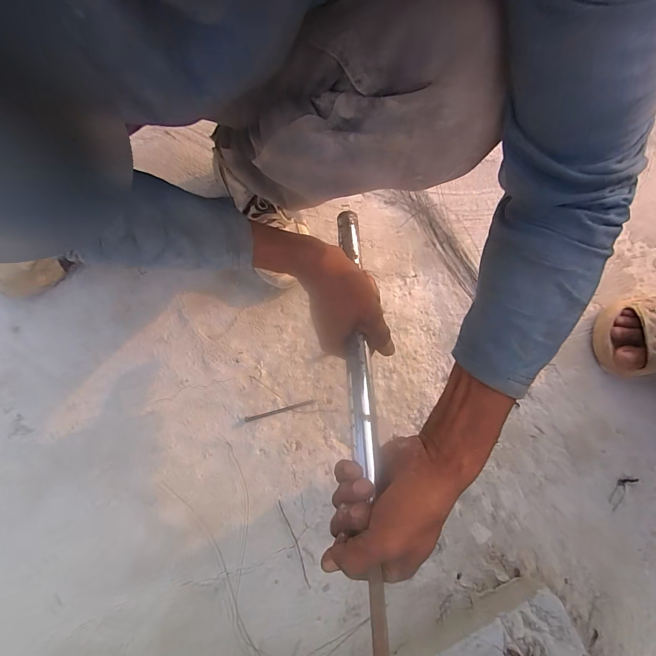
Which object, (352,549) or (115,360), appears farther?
(115,360)

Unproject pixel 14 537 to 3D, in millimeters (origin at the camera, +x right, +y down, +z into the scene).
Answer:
(-400, 269, 460)

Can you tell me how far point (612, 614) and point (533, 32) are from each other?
0.62 m

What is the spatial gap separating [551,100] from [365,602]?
528mm

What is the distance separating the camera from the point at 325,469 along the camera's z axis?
1.585 ft

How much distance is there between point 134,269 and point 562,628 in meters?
0.73

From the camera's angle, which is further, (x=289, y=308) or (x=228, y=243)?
(x=289, y=308)

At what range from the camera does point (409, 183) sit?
285 millimetres

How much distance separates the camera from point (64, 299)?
1.863 feet

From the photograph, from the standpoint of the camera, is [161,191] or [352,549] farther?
[161,191]

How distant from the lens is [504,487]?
18.84 inches

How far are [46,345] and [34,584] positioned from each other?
0.31 m

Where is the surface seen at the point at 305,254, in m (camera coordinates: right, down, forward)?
(-0.021, -0.069, 0.342)

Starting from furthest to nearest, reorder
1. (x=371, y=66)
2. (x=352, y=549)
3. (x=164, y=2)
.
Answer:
(x=352, y=549)
(x=371, y=66)
(x=164, y=2)

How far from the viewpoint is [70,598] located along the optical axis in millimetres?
437

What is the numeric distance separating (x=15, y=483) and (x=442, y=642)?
58.4 centimetres

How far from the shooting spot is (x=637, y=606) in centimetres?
43.3

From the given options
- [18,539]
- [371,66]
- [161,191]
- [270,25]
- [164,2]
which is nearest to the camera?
[164,2]

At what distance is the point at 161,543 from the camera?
18.07 inches

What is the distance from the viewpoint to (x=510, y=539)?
1.492 feet

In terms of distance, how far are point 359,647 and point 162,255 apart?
50.2cm

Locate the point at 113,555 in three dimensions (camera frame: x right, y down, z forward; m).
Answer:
(-0.272, 0.289, 0.453)

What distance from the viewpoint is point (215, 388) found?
518mm
